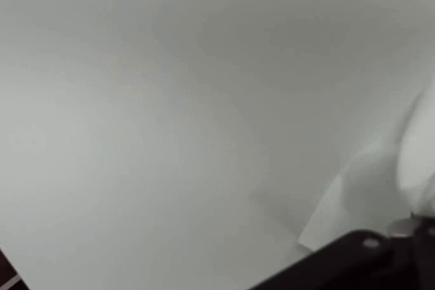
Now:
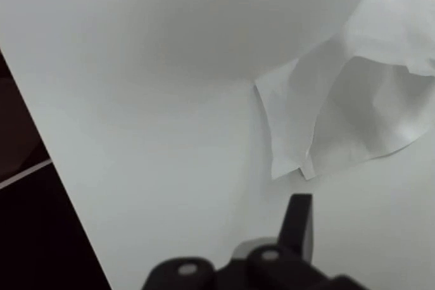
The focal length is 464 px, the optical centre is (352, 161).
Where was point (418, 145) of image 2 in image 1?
out of view
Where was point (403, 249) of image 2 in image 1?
out of view
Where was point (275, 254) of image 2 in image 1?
on the gripper
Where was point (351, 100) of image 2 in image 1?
hidden
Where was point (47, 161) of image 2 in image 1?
hidden
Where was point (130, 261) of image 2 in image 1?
out of view
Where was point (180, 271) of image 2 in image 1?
on the gripper
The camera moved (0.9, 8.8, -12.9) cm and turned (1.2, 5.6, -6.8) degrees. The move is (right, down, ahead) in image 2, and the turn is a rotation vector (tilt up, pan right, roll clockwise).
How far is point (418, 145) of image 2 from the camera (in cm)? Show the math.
Match in image 1: out of view, so can't triangulate
Estimated depth ≈ 37.7 cm
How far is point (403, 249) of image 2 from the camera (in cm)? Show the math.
Match in image 1: out of view, so can't triangulate
Estimated depth ≈ 41.9 cm
